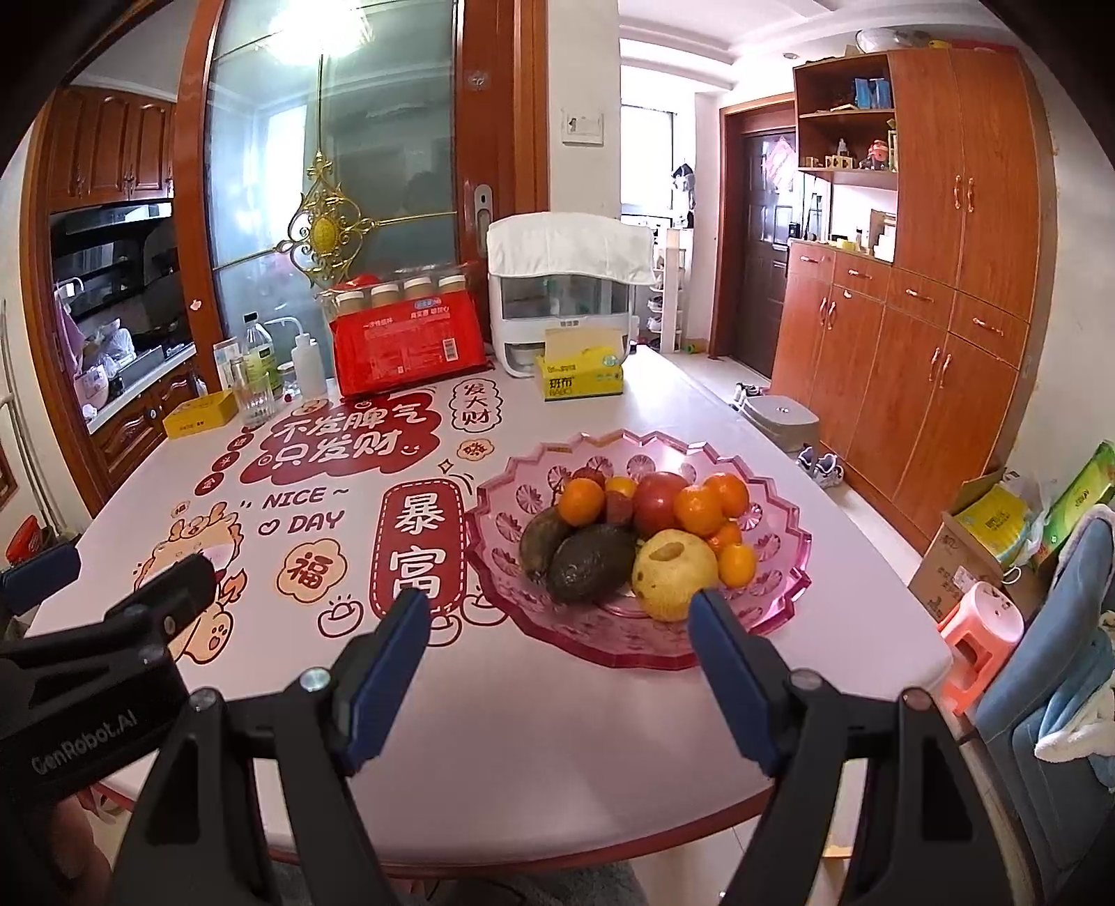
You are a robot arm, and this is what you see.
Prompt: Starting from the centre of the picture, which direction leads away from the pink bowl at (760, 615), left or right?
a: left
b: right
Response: a

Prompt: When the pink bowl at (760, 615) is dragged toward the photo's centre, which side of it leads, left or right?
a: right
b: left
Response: b

